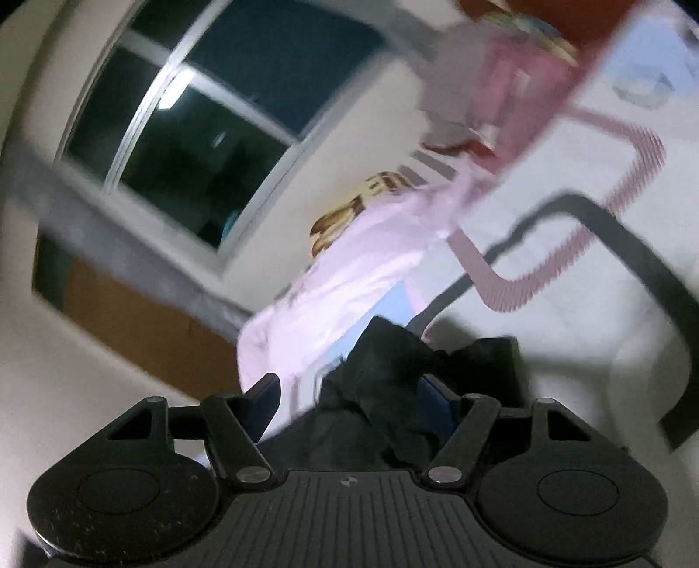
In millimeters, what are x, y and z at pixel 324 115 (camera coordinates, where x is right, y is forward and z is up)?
(-127, 1443, 937)

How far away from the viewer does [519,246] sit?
28.5 cm

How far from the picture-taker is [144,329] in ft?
6.378

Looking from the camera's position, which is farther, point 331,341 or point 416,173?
point 416,173

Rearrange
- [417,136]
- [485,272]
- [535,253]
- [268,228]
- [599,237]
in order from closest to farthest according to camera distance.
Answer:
[599,237] → [535,253] → [485,272] → [417,136] → [268,228]

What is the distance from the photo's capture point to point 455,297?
33.5 cm

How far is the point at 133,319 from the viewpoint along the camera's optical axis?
6.199 ft

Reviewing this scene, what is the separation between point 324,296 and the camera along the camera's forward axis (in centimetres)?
66.9

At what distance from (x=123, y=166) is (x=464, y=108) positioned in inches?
71.21

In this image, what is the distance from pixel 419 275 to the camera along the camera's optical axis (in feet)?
1.331

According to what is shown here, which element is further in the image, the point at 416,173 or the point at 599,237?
the point at 416,173

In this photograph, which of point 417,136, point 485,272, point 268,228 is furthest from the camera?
point 268,228

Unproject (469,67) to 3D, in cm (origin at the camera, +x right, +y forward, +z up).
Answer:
(41.7, 86.3, 81.4)

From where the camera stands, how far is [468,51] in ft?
2.832

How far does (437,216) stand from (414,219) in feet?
0.160

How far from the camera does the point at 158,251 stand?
5.561 ft

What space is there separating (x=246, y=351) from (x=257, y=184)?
955mm

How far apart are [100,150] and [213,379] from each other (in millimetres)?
1781

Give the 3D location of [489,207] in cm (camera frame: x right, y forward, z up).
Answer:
(16.4, 34.6, 11.1)

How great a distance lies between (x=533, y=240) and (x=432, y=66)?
1.306 meters

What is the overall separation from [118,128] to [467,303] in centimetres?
203.6

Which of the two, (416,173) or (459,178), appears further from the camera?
(416,173)

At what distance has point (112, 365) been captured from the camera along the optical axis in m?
2.064
